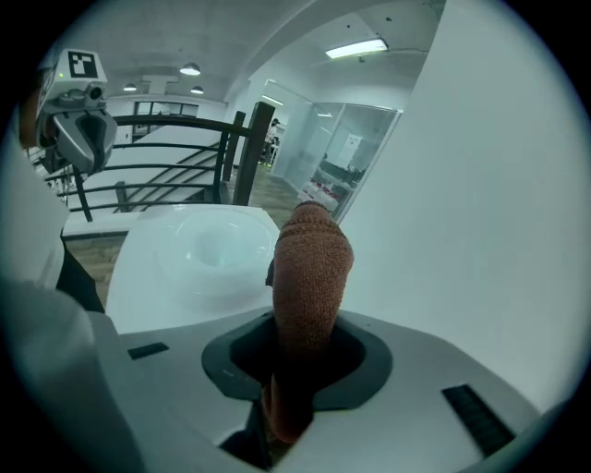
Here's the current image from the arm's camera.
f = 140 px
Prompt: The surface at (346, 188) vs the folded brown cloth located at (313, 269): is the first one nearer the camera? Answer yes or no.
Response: No

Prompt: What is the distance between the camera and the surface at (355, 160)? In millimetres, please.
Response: 2280

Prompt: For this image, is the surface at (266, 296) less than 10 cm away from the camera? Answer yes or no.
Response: No

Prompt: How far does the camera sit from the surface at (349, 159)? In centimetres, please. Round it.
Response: 235

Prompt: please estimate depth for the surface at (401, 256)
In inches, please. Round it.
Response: 9

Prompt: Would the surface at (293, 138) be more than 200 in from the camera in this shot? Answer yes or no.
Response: No

